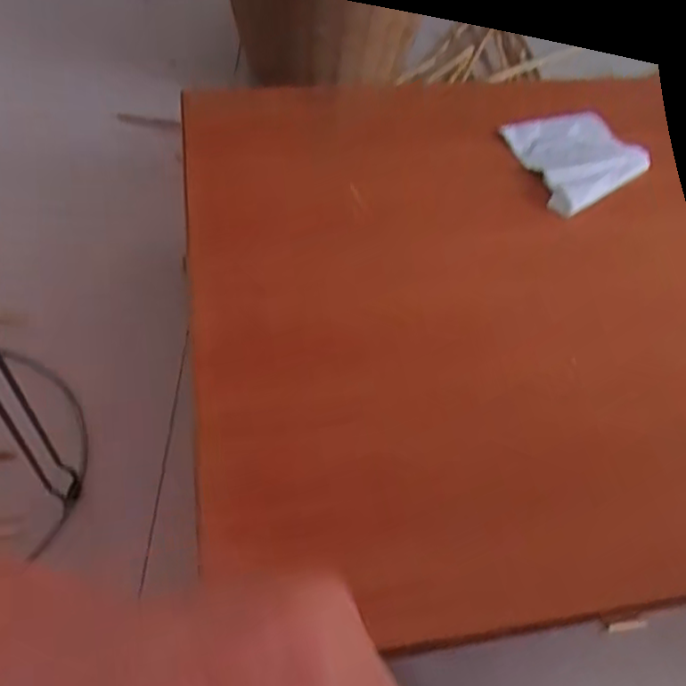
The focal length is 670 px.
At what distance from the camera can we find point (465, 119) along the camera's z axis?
0.82 meters

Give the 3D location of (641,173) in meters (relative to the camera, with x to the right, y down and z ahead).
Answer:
(0.351, -0.199, 0.783)

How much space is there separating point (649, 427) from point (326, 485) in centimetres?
29.8

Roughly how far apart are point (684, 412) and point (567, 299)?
0.15 m

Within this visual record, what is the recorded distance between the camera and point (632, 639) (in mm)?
676

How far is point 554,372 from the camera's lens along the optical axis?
60.2 cm

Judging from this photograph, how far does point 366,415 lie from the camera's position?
53.0 centimetres

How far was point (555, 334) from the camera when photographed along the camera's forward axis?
2.060ft

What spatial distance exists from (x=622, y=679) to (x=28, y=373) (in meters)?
0.76

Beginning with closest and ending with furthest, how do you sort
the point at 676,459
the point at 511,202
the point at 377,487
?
1. the point at 377,487
2. the point at 676,459
3. the point at 511,202

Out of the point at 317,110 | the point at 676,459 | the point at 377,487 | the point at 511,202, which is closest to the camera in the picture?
the point at 377,487

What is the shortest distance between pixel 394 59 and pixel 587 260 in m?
0.74

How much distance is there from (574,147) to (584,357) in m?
0.31

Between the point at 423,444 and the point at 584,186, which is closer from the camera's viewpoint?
the point at 423,444

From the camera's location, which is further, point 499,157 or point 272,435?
point 499,157

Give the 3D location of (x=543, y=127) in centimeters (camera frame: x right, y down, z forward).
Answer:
(25.4, -27.3, 84.6)

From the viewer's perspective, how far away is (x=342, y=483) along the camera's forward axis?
529 mm

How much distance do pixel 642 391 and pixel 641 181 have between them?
0.29 metres

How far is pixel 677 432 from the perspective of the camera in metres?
0.60

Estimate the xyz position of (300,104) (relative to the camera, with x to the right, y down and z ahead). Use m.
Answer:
(-0.057, -0.322, 0.900)

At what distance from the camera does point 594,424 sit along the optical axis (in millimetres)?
585

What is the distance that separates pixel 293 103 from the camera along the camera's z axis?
88.1 cm
